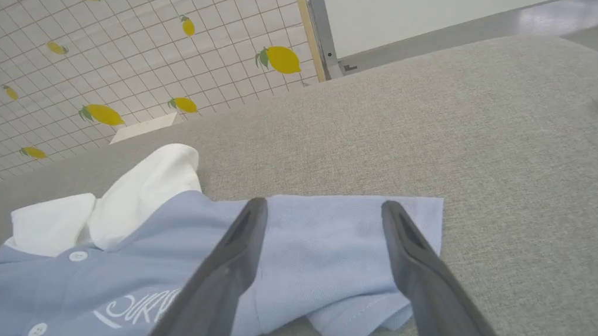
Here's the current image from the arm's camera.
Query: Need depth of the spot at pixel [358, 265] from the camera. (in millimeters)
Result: around 177 mm
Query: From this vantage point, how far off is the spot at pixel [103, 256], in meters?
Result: around 0.233 m
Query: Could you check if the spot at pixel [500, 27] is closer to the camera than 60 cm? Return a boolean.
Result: false
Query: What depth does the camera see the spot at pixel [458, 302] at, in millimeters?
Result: around 63 mm
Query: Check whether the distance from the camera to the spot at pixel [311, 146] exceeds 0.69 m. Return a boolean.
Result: false
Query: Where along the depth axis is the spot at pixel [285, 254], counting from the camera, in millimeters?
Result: around 192 mm
